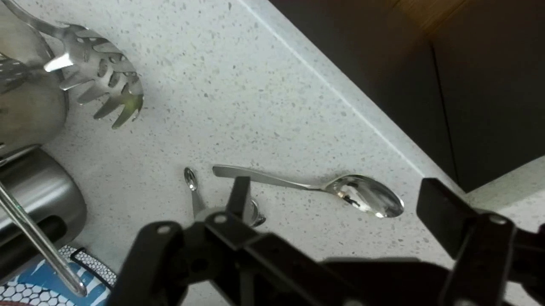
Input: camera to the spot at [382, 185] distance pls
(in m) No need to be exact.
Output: 0.23 m
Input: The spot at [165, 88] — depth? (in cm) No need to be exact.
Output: 26 cm
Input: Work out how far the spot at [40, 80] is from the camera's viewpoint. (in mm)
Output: 274 mm
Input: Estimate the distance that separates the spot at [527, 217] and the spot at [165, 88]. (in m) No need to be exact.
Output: 0.28 m
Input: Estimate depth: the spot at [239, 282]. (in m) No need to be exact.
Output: 0.10 m
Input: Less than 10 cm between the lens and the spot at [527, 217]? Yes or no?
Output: No
